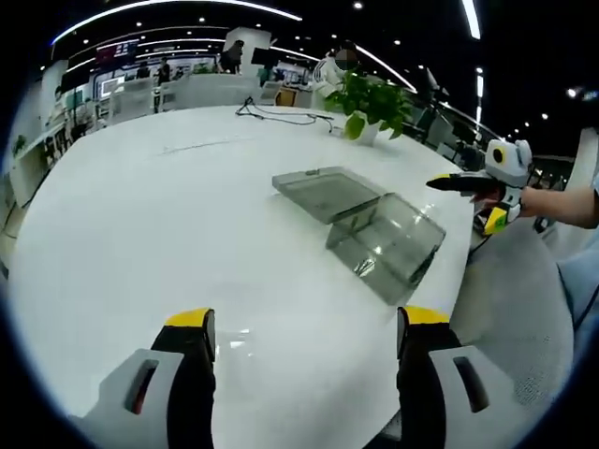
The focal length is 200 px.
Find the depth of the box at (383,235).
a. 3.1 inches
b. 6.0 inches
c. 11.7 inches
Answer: c.
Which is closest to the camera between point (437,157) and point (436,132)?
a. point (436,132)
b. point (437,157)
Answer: b.
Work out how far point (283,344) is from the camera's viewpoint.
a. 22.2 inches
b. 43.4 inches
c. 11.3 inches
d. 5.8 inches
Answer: d.
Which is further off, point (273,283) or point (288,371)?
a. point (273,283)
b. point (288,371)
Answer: a.
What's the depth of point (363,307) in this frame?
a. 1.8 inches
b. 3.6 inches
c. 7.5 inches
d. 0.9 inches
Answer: c.
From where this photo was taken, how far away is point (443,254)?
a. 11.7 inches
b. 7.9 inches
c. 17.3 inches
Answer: a.
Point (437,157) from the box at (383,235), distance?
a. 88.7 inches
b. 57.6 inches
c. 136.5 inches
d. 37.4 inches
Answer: b.
